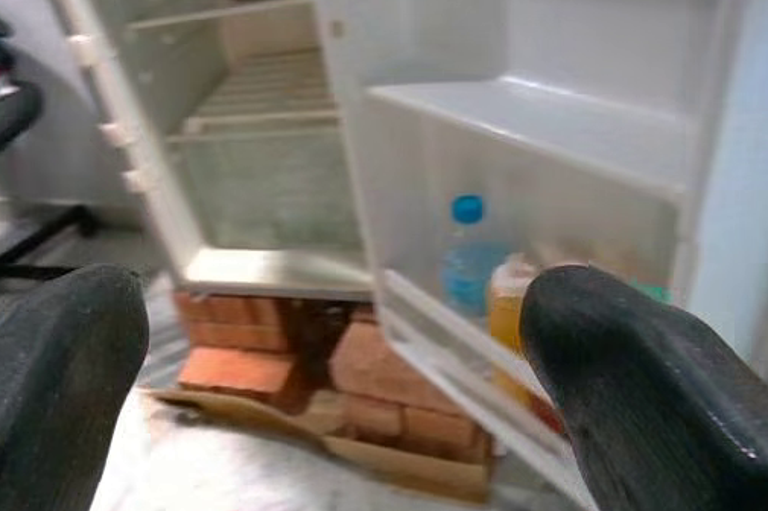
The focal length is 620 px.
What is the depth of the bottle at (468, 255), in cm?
56.5
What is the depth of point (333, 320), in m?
1.151
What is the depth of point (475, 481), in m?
0.867
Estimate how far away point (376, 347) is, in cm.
88.6
